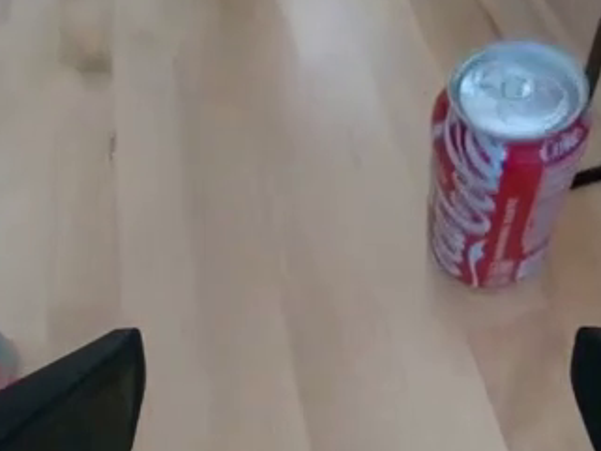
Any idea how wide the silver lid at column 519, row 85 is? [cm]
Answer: 5.3cm
